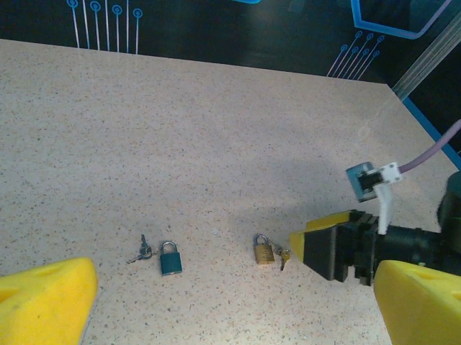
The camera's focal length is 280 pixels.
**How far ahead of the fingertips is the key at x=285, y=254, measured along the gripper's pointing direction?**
237 mm.

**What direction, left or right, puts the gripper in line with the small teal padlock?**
Left.

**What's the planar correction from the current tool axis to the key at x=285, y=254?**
Right by 73 mm, down by 215 mm.

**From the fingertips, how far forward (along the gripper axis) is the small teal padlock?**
190 mm.

